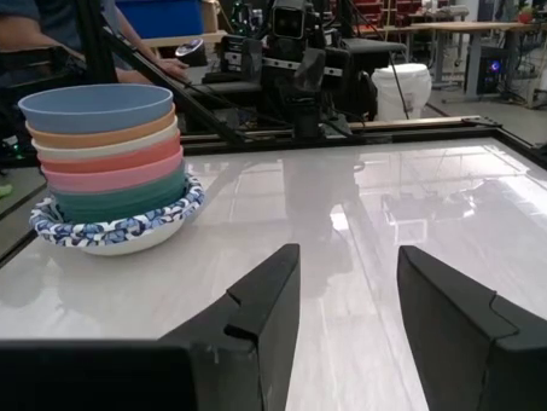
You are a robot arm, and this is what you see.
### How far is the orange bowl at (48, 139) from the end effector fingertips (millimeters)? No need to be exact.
approximately 378mm

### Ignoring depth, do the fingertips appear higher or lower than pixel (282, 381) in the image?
higher

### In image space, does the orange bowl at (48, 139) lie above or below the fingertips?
above

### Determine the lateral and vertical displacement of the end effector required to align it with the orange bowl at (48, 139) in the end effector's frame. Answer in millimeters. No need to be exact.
left by 262mm / down by 25mm

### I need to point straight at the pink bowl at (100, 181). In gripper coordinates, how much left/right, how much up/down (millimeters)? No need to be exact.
left by 223mm / down by 71mm

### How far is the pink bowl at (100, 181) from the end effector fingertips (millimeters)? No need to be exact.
approximately 364mm

